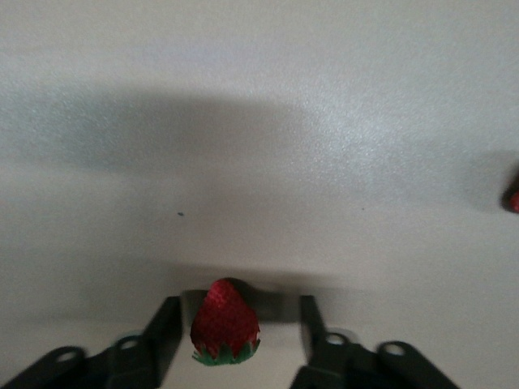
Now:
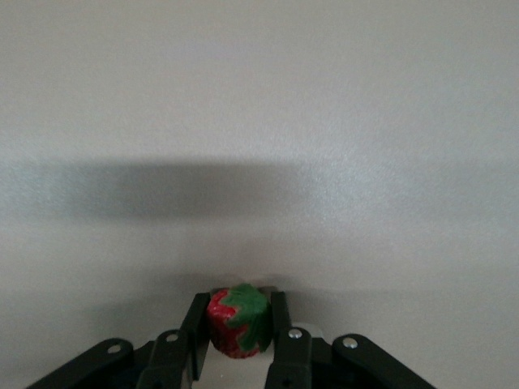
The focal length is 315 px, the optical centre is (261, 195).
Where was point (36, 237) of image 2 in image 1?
[341, 76]
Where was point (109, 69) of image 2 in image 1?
out of view
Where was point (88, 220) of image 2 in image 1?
[404, 63]
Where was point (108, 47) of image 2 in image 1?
out of view
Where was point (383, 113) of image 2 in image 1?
out of view
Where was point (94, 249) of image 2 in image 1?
[403, 99]
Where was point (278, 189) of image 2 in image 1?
out of view
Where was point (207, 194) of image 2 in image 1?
out of view
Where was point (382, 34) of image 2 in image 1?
out of view
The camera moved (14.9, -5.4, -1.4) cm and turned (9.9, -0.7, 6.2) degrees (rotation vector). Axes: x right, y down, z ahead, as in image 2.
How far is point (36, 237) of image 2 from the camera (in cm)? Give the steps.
Same point in image 1: (341, 76)
Lens distortion: small
With the camera's turn undone = (341, 76) rotated by (-9.9, 0.7, -6.2) degrees = (331, 127)
Disparity in x = 331 - 36 = 295 px
Pixels from centre = 331 - 261 = 70 px
Depth = (focal length × move right - pixels from centre × move ahead) / disparity = (315 × 14.9 - 70 × (-1.4)) / 295 = (4693.5 - (-98)) / 295 = 4791.5 / 295 = 16.2 cm
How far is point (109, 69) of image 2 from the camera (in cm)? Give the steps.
Same point in image 1: out of view, so can't triangulate
Depth ≈ 15.9 cm
